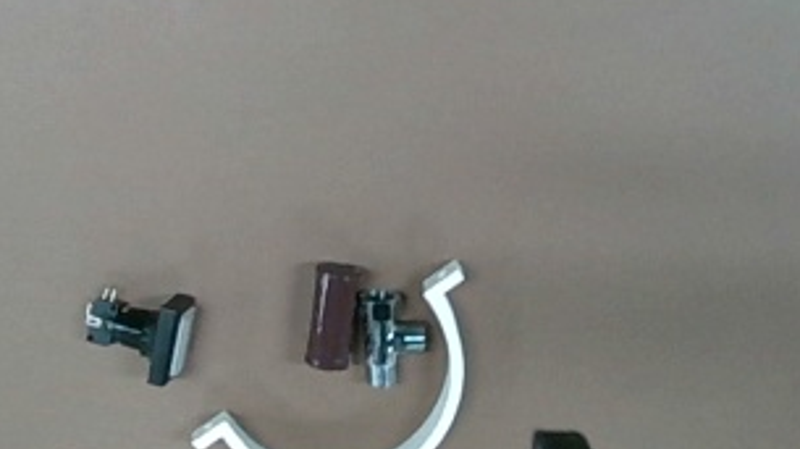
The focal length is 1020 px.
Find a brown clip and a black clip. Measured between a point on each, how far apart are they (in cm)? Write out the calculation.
Brown clip: pixel (326, 313), depth ≈ 62.1 cm
Black clip: pixel (150, 337), depth ≈ 62.3 cm
Offset in the image plane ≈ 10.9 cm
Depth offset = 62.3 - 62.1 = 0.2 cm
Distance = √(offset in the image plane² + depth offset²) = √(10.9² + 0.2²) = 10.9 cm
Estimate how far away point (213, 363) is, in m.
0.64
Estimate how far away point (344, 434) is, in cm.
64.6
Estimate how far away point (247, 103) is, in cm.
62.6
